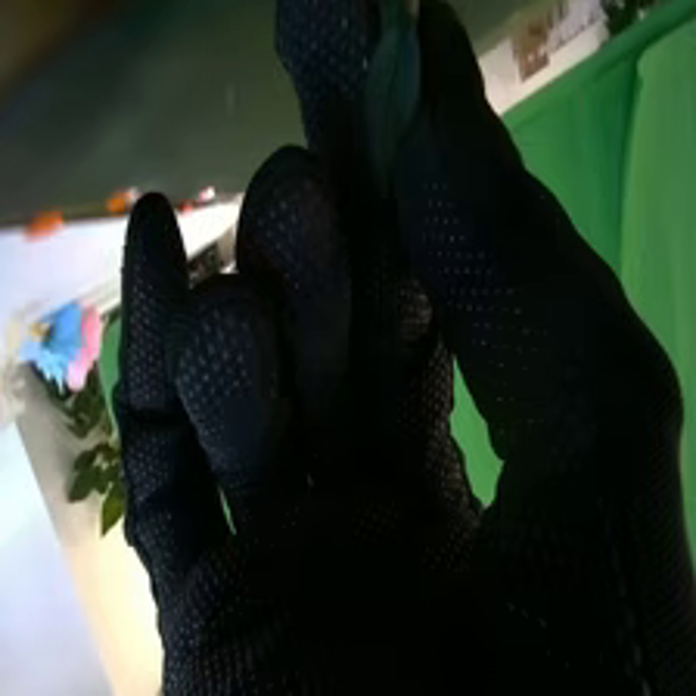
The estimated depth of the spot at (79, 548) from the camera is 2.6 meters.
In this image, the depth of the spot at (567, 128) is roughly 0.9 meters.
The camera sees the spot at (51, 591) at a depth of 2.5 meters.
